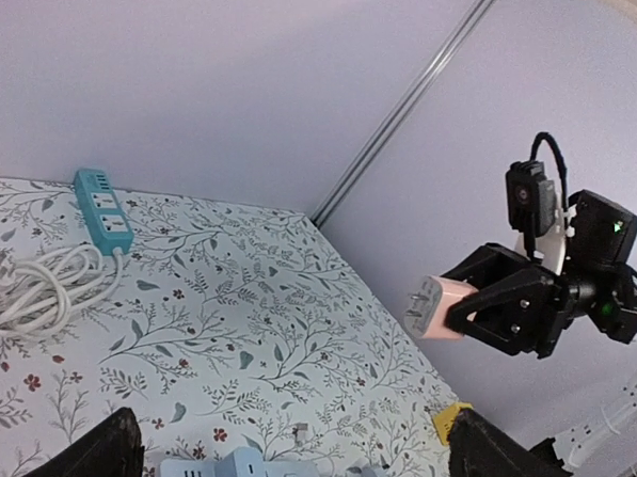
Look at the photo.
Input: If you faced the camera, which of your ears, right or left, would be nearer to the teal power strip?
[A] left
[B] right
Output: [B] right
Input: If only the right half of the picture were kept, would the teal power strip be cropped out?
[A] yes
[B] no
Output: [A] yes
